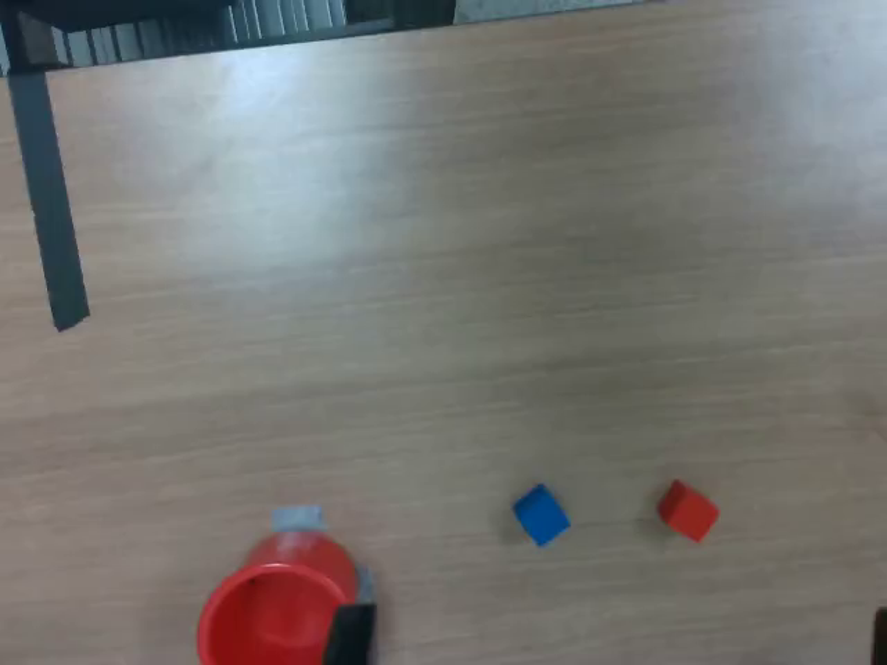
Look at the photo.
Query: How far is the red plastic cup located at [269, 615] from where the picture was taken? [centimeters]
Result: 56.4
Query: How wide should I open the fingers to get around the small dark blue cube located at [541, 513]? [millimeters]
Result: 26
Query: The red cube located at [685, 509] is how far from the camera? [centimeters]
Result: 53.9
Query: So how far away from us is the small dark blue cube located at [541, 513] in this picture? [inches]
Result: 21.2
